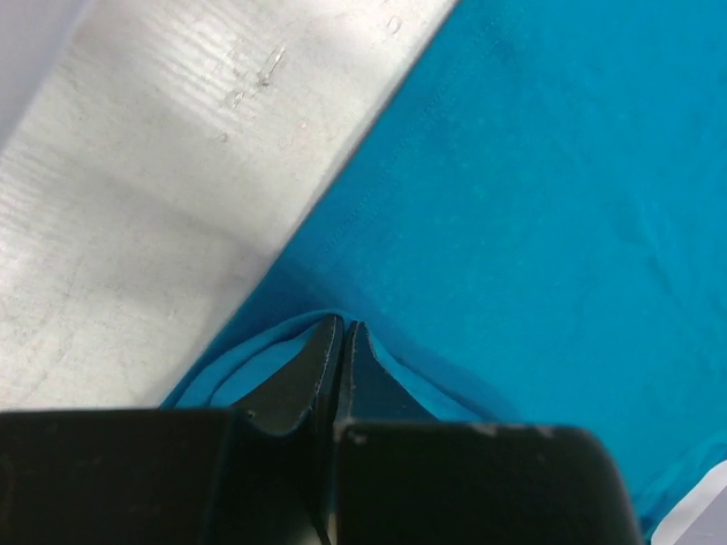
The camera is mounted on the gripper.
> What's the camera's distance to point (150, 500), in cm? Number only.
3.0
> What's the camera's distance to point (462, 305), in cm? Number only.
22.2
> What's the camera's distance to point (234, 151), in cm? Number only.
14.5
